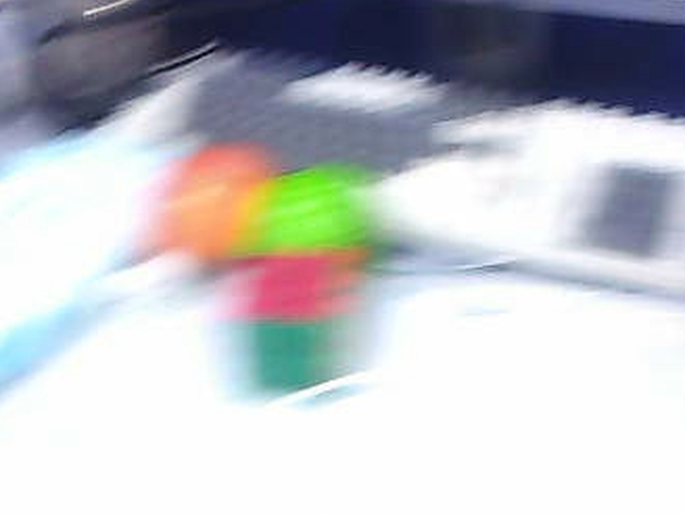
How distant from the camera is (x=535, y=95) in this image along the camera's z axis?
674 millimetres

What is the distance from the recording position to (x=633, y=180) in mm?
588

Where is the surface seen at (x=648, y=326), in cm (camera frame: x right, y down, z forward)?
(17.2, 3.9, 53.1)

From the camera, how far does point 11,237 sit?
0.590 meters

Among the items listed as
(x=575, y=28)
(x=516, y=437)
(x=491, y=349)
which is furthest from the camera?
(x=575, y=28)

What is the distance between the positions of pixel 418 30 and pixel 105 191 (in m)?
0.255

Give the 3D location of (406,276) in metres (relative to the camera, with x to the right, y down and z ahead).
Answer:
(0.040, 0.012, 0.592)

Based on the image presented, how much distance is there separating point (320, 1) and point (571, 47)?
193 millimetres

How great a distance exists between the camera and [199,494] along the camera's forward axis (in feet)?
1.574

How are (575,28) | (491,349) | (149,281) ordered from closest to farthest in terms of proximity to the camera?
(491,349), (149,281), (575,28)

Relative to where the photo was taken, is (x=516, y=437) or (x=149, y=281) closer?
(x=516, y=437)

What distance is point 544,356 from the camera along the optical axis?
1.708 ft

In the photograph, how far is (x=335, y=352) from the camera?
0.515 metres

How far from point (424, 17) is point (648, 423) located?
347 mm

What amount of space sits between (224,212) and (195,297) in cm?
5.9

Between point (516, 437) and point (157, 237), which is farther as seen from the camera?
point (157, 237)

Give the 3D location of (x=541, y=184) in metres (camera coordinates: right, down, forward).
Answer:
(0.127, -0.046, 0.598)

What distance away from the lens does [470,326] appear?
1.793 feet

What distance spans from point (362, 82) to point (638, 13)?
24.5cm

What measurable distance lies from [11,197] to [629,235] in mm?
390

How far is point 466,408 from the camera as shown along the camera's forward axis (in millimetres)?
498

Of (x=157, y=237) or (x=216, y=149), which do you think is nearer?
(x=157, y=237)

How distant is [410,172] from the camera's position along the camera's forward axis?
622 mm
